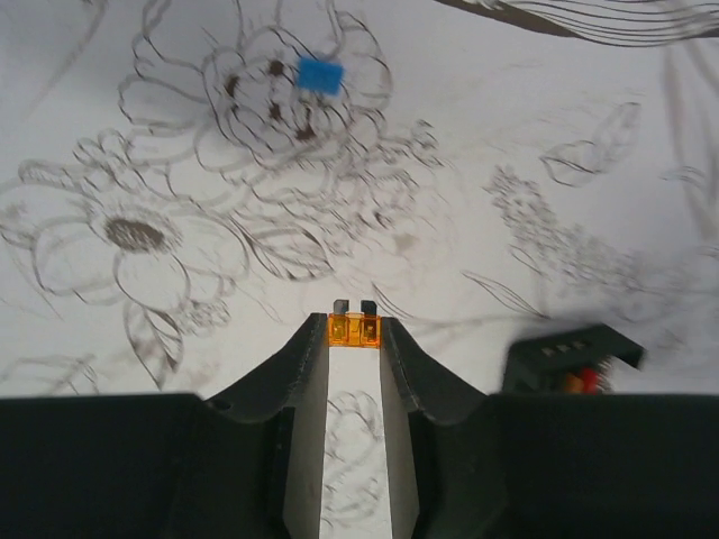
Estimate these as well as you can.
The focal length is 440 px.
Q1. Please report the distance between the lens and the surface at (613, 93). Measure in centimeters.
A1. It's roughly 24 cm from the lens.

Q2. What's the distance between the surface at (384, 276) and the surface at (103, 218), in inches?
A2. Straight line: 5 in.

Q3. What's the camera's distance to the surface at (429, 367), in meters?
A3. It's 0.10 m away.

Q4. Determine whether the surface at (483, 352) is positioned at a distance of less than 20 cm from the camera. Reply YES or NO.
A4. NO

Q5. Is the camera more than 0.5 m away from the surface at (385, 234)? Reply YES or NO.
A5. NO

